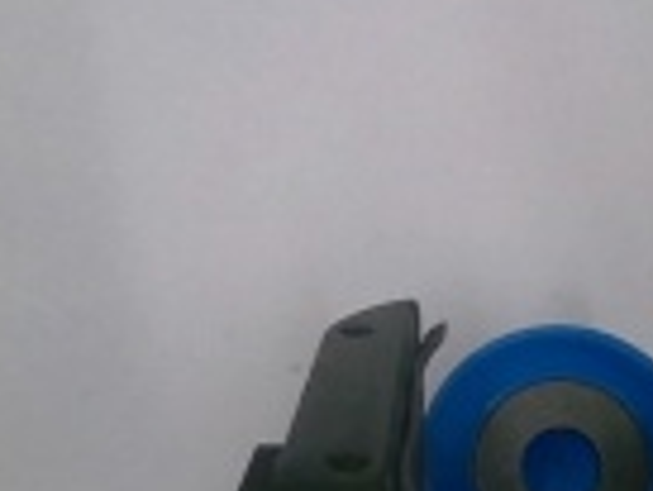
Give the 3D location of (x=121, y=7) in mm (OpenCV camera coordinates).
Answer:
(-26, -30, 141)

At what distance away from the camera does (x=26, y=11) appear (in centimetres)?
14.2

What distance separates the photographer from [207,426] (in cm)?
12.3

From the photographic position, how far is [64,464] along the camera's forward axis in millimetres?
124

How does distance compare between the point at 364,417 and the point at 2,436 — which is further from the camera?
the point at 2,436

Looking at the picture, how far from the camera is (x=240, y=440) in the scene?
0.122m

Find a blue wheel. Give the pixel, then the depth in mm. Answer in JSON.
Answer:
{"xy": [560, 474], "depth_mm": 89}

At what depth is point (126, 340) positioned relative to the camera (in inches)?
5.01

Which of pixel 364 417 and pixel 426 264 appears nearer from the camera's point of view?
pixel 364 417

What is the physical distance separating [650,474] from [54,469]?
0.070 meters

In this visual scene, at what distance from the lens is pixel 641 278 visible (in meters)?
0.121

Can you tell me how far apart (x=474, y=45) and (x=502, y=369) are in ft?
0.181

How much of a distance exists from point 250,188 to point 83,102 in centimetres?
2.5

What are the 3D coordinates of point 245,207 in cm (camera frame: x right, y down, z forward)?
(-0.9, -0.4, 13.0)

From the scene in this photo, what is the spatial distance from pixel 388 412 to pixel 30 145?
0.077 metres

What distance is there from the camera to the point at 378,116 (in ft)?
0.431

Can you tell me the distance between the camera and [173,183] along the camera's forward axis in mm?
132
